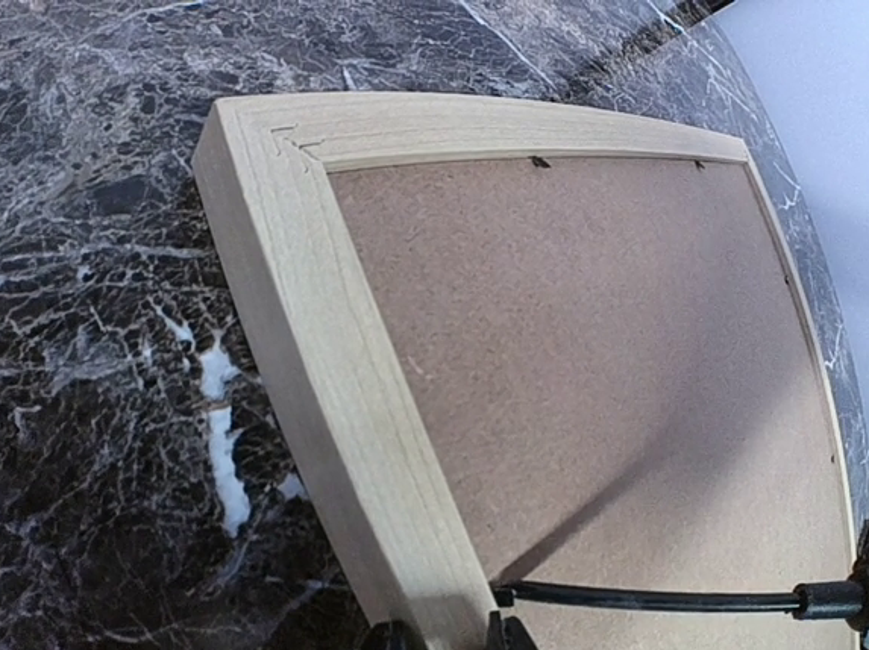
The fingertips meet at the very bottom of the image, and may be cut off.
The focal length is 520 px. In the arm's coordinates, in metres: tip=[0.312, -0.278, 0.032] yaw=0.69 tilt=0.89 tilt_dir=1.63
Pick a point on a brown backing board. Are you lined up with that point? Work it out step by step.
Brown backing board: pixel (593, 326)
Spot straight below the gripper: (446, 641)
Error right in the image ≈ 0.057 m
Error up in the image ≈ 0.076 m
Image right, in the arm's axes = (cos(yaw), sin(yaw)) = (cos(0.69), sin(0.69)) = (0.771, 0.637)
Image up, in the arm's axes = (-sin(yaw), cos(yaw)) = (-0.637, 0.771)
Move = error right × image right + error up × image up = 0.057 × (0.771, 0.637) + 0.076 × (-0.637, 0.771) = (-0.004, 0.095) m
New position = tip + move = (0.312, -0.278) + (-0.004, 0.095) = (0.308, -0.183) m
Length of the move = √((-0.004)² + 0.095²) = 0.095 m
Lined up (within 0.02 m)? 0.095 ≥ 0.02, so no
